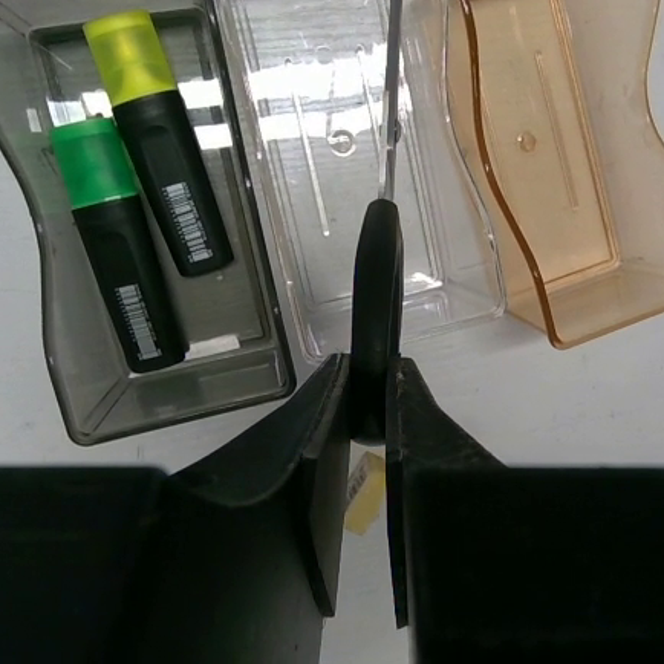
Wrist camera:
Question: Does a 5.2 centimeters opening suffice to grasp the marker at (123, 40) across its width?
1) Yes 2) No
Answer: 1

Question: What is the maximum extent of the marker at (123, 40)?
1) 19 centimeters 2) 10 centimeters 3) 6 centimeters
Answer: 2

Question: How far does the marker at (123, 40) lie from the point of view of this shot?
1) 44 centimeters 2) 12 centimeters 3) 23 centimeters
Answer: 3

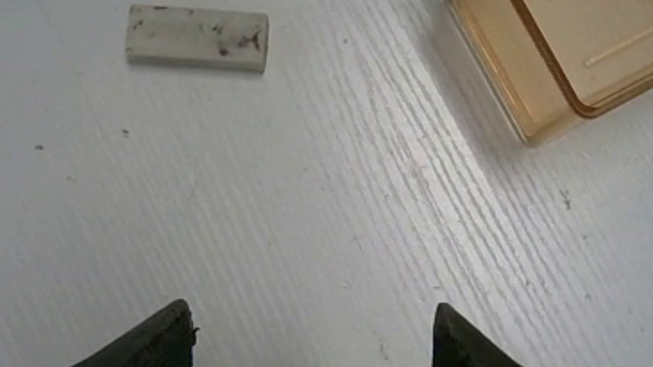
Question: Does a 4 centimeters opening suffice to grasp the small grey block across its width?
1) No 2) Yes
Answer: 2

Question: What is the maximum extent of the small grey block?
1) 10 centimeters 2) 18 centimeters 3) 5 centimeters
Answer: 3

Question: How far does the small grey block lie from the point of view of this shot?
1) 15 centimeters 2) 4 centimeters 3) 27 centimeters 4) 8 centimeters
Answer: 3

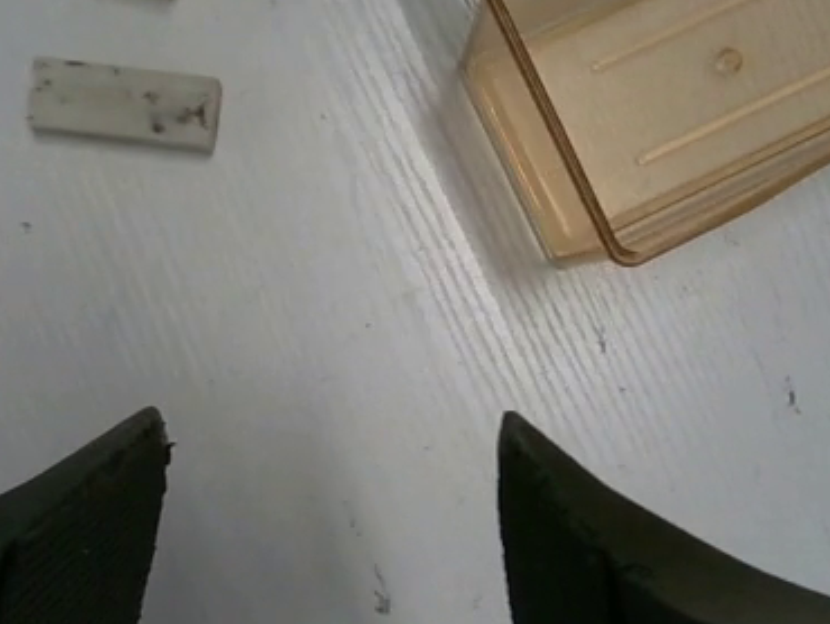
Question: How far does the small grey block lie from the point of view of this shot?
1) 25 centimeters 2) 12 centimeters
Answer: 1

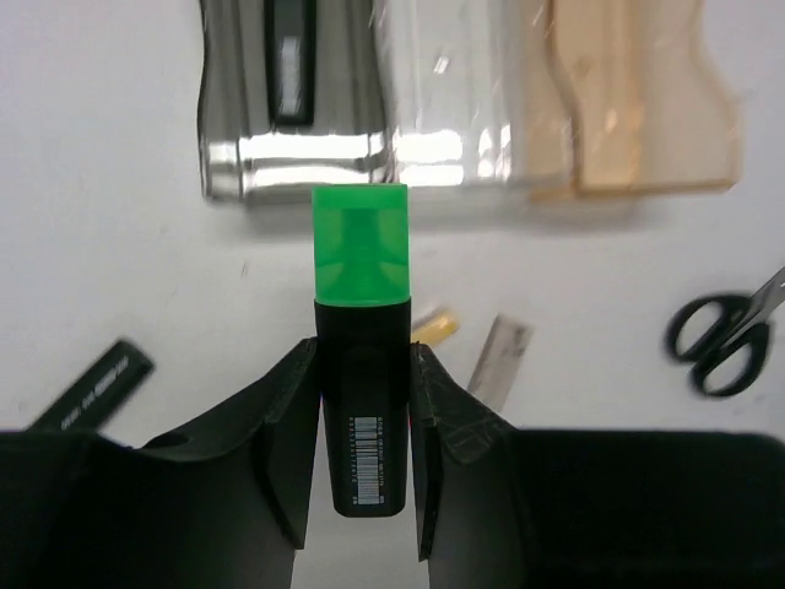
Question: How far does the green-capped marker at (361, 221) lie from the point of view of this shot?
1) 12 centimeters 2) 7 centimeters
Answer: 1

